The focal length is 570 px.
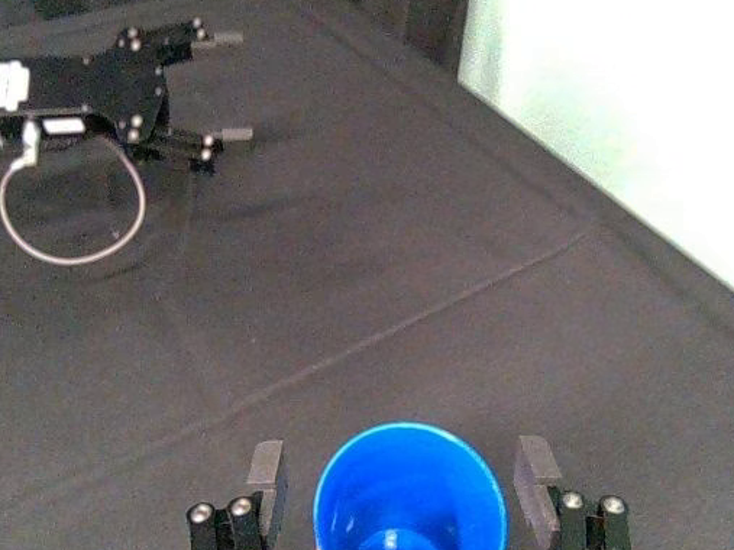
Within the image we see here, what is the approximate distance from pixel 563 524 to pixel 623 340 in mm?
247

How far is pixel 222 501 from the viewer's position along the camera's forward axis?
0.965ft

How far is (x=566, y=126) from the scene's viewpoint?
846mm

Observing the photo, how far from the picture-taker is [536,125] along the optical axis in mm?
902

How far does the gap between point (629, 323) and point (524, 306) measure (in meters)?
0.068

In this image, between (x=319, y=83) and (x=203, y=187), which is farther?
(x=319, y=83)

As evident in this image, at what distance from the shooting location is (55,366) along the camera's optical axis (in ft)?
1.143

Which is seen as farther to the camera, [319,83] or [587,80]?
[587,80]

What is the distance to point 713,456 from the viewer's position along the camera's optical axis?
31.3 cm

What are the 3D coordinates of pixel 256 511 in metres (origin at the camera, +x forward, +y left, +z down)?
(0.153, 0.030, 0.064)

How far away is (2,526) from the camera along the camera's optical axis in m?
0.284

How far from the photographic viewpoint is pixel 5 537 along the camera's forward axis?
0.280 m

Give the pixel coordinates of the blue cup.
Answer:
[406,508]

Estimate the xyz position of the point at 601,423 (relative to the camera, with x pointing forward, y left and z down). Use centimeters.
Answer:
(32.6, -13.5, 8.5)

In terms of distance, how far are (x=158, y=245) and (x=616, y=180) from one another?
2.102ft

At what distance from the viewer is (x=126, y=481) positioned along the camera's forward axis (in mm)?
301

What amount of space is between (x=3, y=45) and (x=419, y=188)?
51.6 centimetres

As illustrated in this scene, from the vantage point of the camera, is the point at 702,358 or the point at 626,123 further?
the point at 626,123
